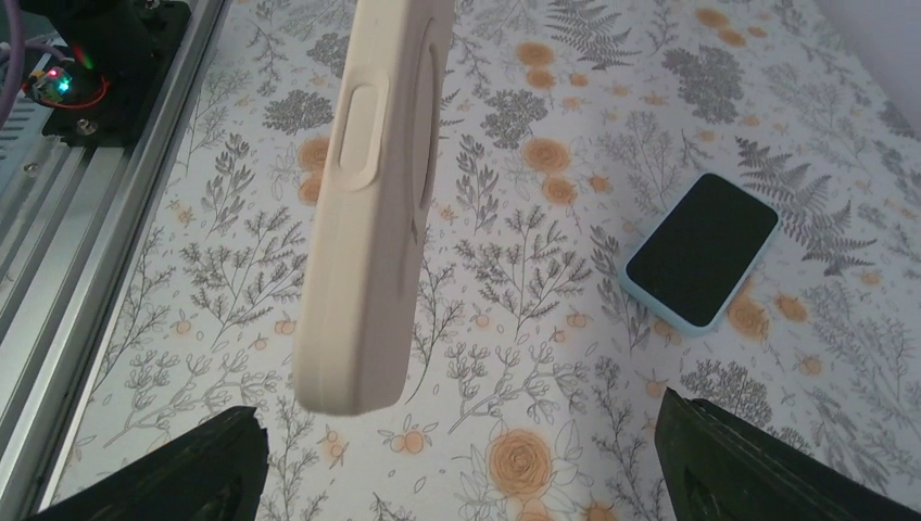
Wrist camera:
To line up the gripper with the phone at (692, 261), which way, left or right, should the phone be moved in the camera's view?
left

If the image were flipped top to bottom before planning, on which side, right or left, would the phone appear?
right

